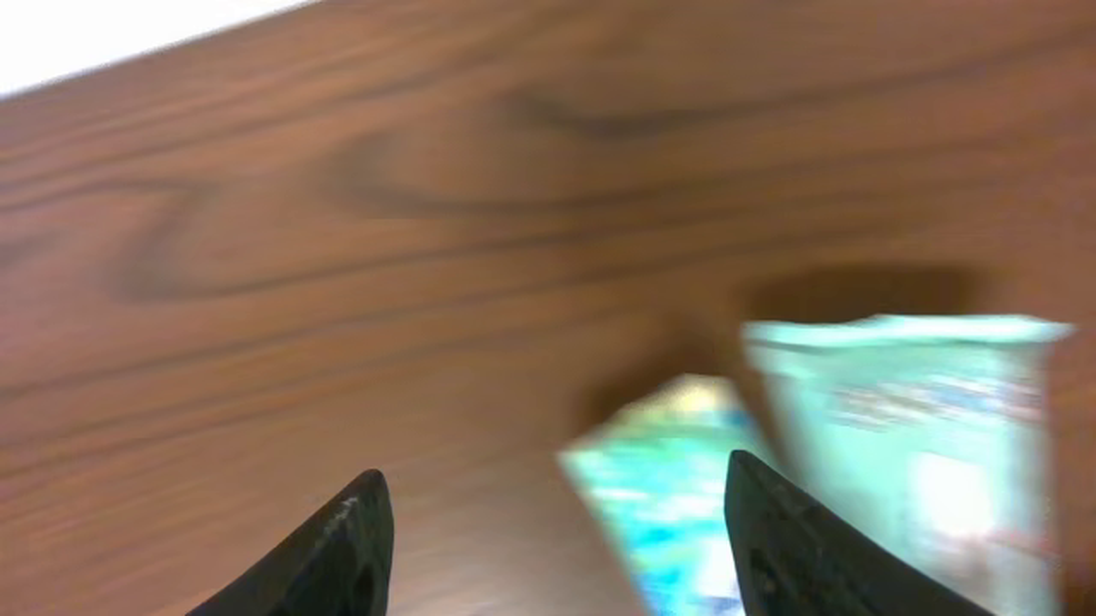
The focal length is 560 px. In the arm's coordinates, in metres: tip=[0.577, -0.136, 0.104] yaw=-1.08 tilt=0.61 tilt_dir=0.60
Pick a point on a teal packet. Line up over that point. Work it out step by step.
Teal packet: at (903, 392)
Spot straight below the gripper: (565, 454)
Offset right in the picture ~ 0.118 m
Offset up in the picture ~ 0.022 m
Picture right, in the arm's axes = (cos(yaw), sin(yaw)) = (cos(-1.08), sin(-1.08)) = (0.471, -0.882)
Picture up, in the arm's axes = (-sin(yaw), cos(yaw)) = (0.882, 0.471)
Move = offset right * picture right + offset up * picture up = 0.118 * (0.471, -0.882) + 0.022 * (0.882, 0.471) = (0.075, -0.094) m
Target = tip + move = (0.577, -0.136) + (0.075, -0.094) = (0.652, -0.230) m
Distance to move = sqrt(0.075**2 + (-0.094)**2) = 0.120 m
Already lined up (within 0.02 m)? 0.120 >= 0.02, so no
